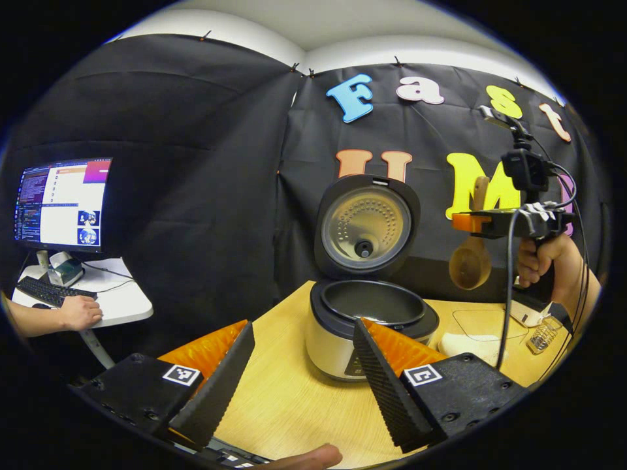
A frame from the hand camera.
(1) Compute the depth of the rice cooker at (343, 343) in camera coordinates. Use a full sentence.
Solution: Seen from the camera, the rice cooker at (343, 343) lies at a depth of 23.5 cm.
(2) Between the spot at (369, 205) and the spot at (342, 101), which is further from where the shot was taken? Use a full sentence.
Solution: Depth comparison of the spot at (342, 101) and the spot at (369, 205): the farther is the spot at (342, 101).
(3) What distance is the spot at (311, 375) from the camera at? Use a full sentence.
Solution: From the look of it, the spot at (311, 375) is 28.1 cm from the camera.
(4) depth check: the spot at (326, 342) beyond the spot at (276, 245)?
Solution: no
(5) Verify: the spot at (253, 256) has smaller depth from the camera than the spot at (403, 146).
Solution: no
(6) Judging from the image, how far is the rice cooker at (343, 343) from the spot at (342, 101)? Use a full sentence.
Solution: The spot at (342, 101) lies at a distance from the rice cooker at (343, 343) of about 111.1 cm.
